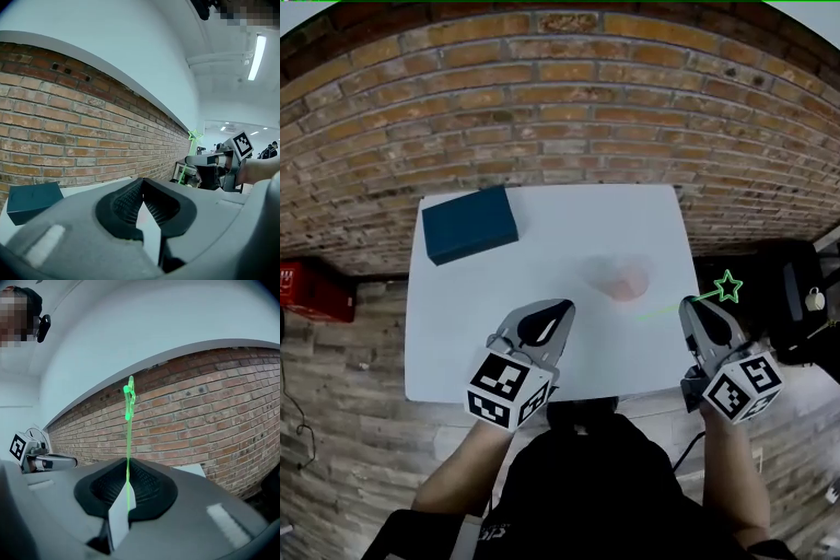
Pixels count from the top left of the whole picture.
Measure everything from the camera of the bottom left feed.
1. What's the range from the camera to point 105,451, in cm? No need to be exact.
70
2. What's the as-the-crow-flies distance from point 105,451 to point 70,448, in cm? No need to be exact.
76
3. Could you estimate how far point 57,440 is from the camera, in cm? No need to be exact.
115
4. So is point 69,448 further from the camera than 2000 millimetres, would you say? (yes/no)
no
